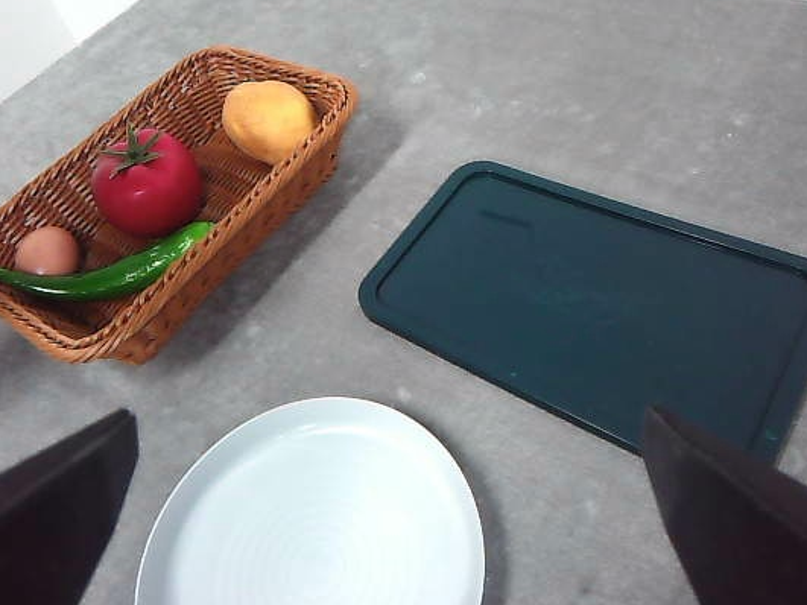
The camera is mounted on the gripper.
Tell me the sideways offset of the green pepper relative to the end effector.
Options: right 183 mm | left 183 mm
left 183 mm

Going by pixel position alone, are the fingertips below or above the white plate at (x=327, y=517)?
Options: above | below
above

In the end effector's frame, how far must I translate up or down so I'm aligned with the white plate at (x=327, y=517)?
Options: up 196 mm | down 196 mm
down 196 mm

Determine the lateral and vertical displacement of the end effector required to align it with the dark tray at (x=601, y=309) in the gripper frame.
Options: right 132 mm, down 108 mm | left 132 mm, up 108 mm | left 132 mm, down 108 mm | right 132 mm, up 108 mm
right 132 mm, down 108 mm

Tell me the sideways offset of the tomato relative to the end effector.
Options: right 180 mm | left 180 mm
left 180 mm

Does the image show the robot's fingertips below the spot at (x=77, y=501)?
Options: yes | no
no

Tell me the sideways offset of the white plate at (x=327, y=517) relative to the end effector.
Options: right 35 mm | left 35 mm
left 35 mm

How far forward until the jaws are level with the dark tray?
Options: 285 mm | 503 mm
285 mm

